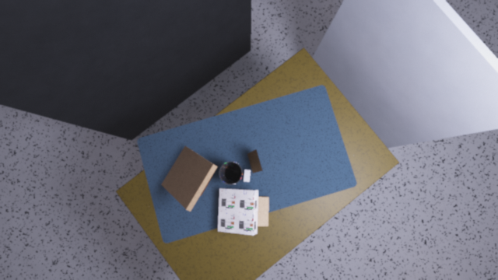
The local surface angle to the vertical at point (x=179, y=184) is 44 deg.
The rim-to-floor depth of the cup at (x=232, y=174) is 10.4 cm.
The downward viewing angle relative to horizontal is 84 deg.
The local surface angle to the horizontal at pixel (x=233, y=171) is 1 deg.
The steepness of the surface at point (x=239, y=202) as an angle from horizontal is 22 deg.
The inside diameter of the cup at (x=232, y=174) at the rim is 6.4 cm.
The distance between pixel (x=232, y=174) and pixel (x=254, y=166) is 8.5 cm.
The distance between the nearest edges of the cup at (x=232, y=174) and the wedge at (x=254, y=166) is 3.4 cm.
